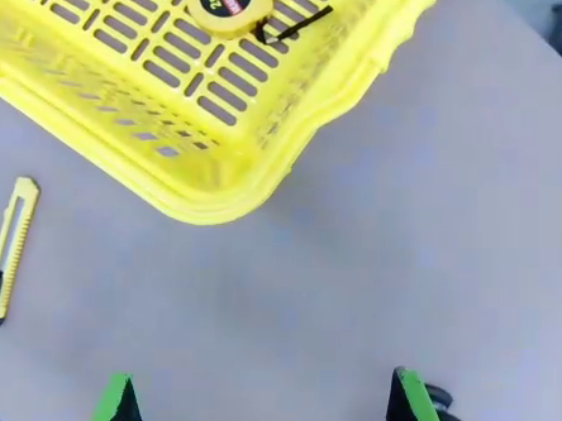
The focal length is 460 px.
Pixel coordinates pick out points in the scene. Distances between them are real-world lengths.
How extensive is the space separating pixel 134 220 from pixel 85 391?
164 mm

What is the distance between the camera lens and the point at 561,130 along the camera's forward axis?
0.36 metres

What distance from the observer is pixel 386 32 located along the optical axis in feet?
0.52

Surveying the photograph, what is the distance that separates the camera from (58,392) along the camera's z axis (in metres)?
0.36

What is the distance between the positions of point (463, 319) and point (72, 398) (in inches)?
14.02

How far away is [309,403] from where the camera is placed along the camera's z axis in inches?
14.47

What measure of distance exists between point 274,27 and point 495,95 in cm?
19.3

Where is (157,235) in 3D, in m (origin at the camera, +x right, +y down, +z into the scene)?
(-0.098, 0.020, 0.354)

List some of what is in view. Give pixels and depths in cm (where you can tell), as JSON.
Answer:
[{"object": "knife", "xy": [5, 252], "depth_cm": 35.0}, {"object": "basket", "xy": [104, 89]}]

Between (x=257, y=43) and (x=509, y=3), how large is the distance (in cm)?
133.6

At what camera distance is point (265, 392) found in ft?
1.20

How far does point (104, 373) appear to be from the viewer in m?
0.36

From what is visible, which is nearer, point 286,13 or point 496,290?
point 286,13

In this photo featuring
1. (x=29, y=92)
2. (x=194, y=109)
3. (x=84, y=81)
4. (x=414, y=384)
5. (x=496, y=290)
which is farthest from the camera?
(x=496, y=290)

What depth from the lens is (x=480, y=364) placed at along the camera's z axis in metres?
0.37

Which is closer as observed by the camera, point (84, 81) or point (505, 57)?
point (84, 81)

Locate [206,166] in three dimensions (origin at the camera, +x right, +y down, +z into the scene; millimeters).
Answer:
(-36, -22, 221)

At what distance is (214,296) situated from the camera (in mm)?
359
